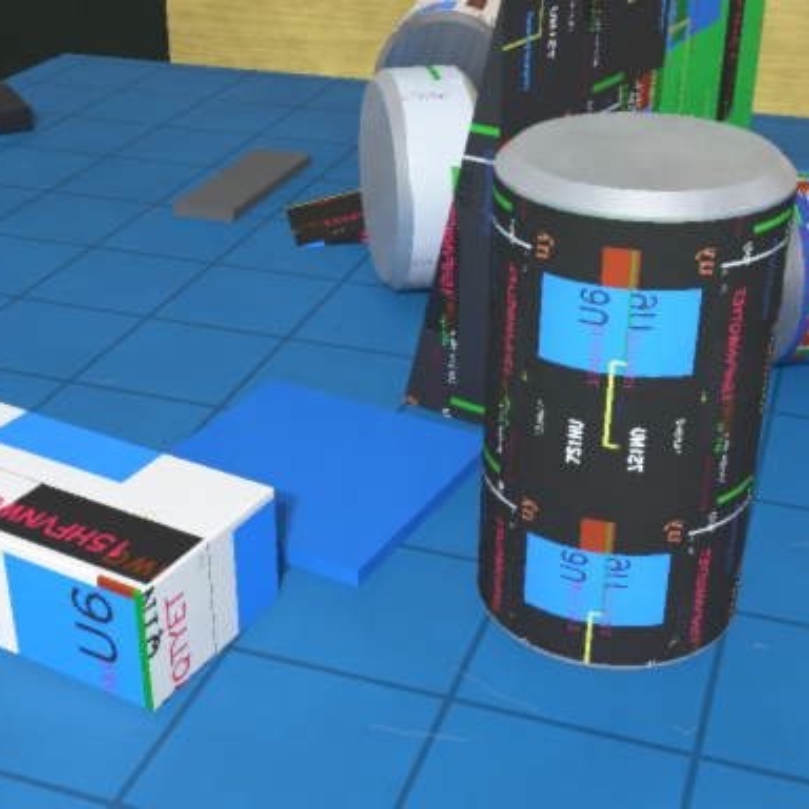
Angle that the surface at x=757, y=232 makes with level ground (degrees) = 90
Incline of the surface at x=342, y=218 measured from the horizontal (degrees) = 11
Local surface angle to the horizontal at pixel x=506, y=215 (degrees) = 90
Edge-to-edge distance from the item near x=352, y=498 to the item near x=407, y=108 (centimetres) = 8
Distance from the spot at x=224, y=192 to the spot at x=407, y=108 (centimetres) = 16
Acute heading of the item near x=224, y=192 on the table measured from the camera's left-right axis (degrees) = 70
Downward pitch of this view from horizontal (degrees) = 28
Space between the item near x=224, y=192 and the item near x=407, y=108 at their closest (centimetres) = 7
